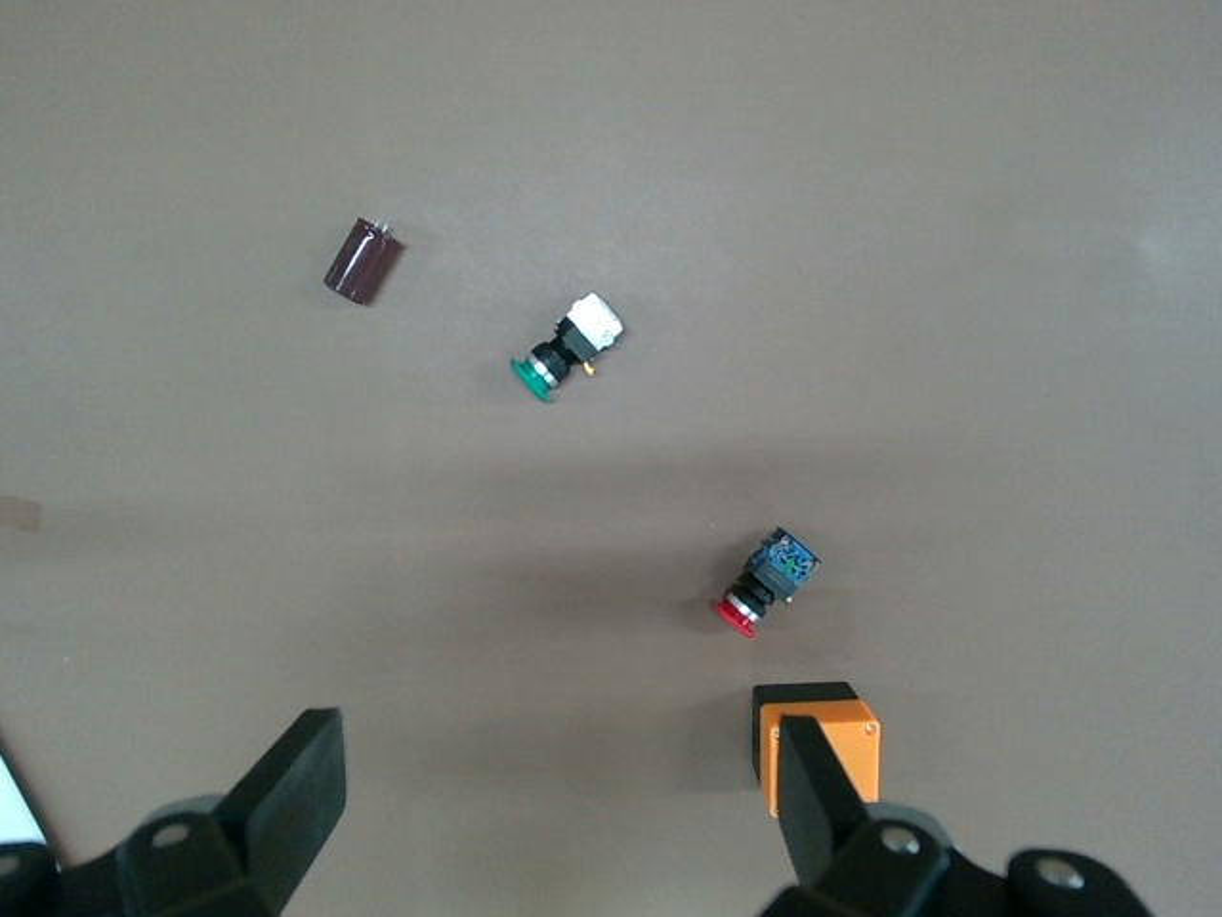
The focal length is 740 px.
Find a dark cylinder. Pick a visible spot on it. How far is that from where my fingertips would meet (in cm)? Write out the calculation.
Where the fingertips would meet: at (567, 730), depth ≈ 16.4 cm
Dark cylinder: at (367, 256), depth ≈ 49.2 cm
Ahead = object depth - fingertip depth = 49.2 - 16.4 = 32.8 cm
Right of the fingertips ≈ -15.5 cm
Down from the fingertips ≈ -19.6 cm
Total distance = √(ahead² + right² + down²) = √(32.8² + (-15.5)² + (-19.6)²) = 41.2 cm
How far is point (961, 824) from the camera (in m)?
0.590
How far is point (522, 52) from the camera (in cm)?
49.5
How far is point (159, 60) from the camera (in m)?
0.492
